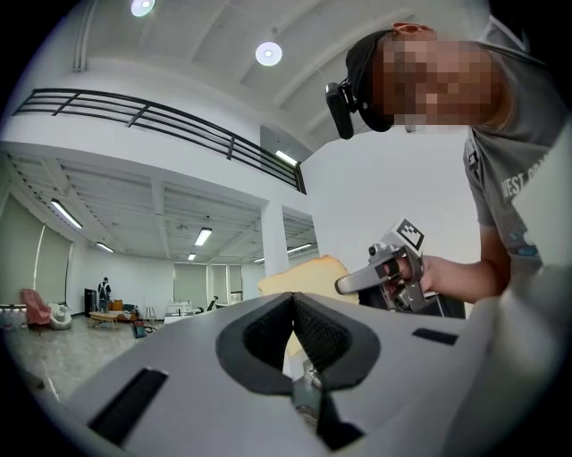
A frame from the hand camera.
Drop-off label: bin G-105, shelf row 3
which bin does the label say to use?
The label says bin G-105.

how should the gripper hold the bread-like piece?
Grip it lightly by the edge so it doesn't get crushed or torn.

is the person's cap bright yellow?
No, it's black.

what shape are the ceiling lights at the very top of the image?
They look round.

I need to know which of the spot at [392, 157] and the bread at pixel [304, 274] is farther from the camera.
spot at [392, 157]

